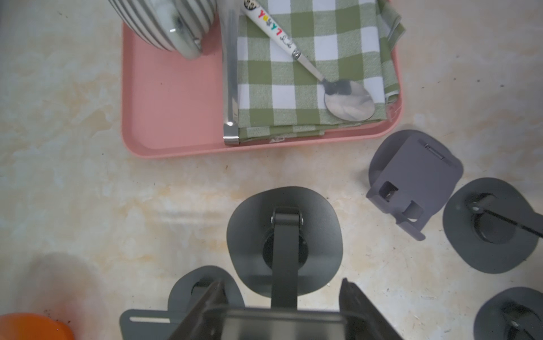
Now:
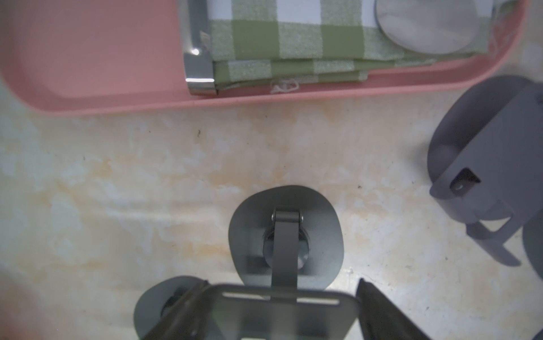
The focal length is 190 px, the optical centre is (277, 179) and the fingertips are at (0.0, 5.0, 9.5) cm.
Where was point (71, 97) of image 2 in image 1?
[154, 148]
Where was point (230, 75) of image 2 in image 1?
[247, 134]
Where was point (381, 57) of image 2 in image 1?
[330, 123]
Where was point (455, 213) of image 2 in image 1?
[385, 210]
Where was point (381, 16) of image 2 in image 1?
[328, 103]
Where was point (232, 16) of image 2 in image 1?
[249, 107]
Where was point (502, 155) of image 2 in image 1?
[407, 172]
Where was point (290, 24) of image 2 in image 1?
[279, 109]
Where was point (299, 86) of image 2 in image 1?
[284, 139]
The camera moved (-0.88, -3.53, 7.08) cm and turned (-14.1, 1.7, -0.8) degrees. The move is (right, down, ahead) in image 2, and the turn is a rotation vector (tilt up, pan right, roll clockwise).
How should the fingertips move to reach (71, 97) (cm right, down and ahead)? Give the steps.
In image 1: (154, 148)
Lens distortion: small
Without the rotation = (154, 148) rotated by (14.1, -1.7, 0.8) degrees = (137, 94)
Shift in x = 137 − 71 = 66 px
Pixels from centre = 137 − 277 = -140 px
Depth = (focal length × move right − pixels from centre × move ahead) ÷ shift = (190 × (-0.88) − (-140) × 7.08) ÷ 66 = (-167.2 − (-991.2)) ÷ 66 = 824 ÷ 66 = 12.5 cm
Right of the camera ≈ -13.6 cm
Down from the camera ≈ -5.1 cm
Offset = (right, down, depth) − fingertips = (-13.6, -5.1, 12.5) − (0.0, 5.0, 9.5) = (-13.6, -10.1, 3.0) cm
If I closed now, would that point be between the fingertips? no
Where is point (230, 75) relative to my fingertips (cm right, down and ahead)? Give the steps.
In image 1: (247, 134)
Lens distortion: small
Without the rotation = (247, 134) rotated by (14.1, -1.7, 0.8) degrees = (239, 79)
Shift in x = 239 − 230 = 9 px, too small to triangulate
Depth ≈ 10.5 cm
Right of the camera ≈ -2.6 cm
Down from the camera ≈ -5.4 cm
Offset = (right, down, depth) − fingertips = (-2.6, -5.4, 10.5) − (0.0, 5.0, 9.5) = (-2.6, -10.4, 1.0) cm
If I closed now, would that point be between the fingertips? no
